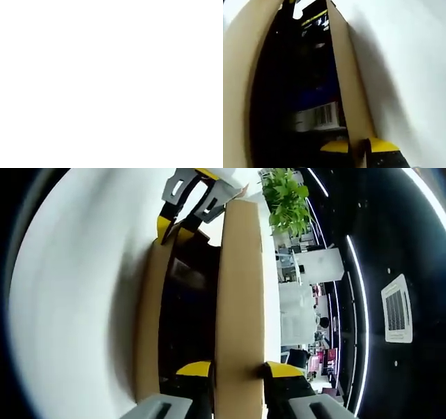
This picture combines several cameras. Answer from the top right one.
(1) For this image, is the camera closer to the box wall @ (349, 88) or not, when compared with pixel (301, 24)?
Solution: Yep
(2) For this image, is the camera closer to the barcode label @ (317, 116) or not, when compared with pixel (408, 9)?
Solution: Yep
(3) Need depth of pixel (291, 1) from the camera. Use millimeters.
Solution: Close to 126 millimeters.
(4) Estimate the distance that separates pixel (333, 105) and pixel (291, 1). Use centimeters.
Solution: Around 13.7 centimeters.
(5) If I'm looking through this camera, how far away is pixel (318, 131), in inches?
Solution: Estimated at 5.6 inches.
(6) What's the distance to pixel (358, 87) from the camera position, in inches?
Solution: Somewhere near 6.6 inches.
